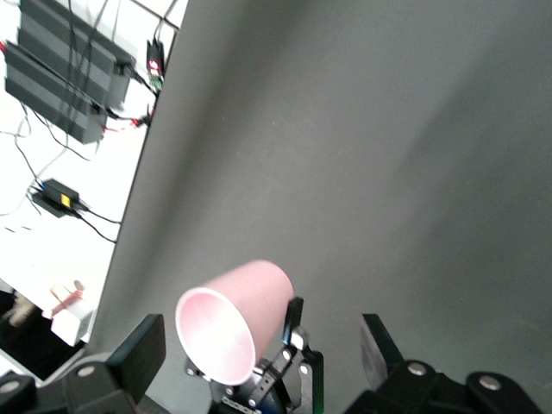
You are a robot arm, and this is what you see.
Operator: narrower than 20 centimetres, the pink cup at [230, 345]? Write 1 for yes and 0 for no.
Robot: 1
Operator: How far does the pink cup at [230, 345] lie from the point of view of this shot?
Robot: 28 centimetres
Operator: Next: overall length of the pink cup at [230, 345].
Robot: 10 centimetres
